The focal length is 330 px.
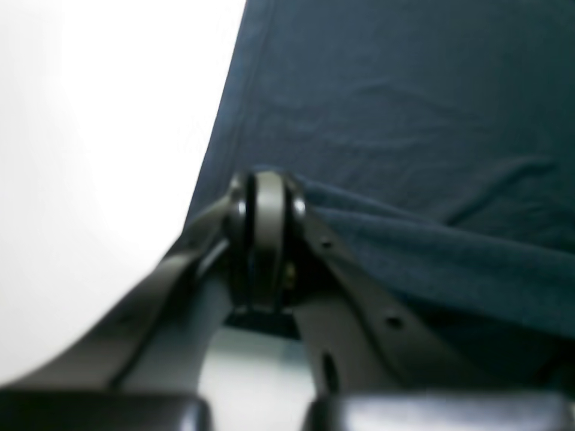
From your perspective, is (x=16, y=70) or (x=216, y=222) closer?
(x=216, y=222)

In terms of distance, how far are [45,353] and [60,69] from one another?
175 millimetres

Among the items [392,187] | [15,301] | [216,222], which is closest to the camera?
[216,222]

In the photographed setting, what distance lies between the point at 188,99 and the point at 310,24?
0.416 feet

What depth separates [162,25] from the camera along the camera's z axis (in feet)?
0.74

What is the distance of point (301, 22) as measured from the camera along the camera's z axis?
0.27 m

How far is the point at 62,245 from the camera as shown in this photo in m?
0.17

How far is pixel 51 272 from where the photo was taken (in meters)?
0.17

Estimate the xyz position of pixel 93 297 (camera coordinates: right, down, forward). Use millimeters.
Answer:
(-109, 46, 172)

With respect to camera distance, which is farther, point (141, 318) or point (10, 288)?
point (10, 288)

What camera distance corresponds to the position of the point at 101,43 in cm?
21.2

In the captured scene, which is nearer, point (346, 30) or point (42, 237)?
point (42, 237)

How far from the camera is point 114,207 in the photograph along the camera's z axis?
0.19 m

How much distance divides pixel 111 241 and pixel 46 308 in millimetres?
48

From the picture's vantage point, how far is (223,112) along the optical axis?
221 mm

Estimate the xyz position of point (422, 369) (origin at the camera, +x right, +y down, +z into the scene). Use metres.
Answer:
(0.021, 0.025, 0.053)

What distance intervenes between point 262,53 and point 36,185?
0.18 metres

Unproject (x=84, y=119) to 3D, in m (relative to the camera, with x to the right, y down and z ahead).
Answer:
(-0.129, -0.061, 0.196)

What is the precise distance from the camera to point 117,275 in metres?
0.18

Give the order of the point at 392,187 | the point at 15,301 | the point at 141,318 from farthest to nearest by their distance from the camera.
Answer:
the point at 392,187 > the point at 15,301 > the point at 141,318

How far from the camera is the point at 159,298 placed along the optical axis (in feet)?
0.21

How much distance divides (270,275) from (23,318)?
0.507 feet

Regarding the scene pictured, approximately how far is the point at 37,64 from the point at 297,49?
0.18 metres
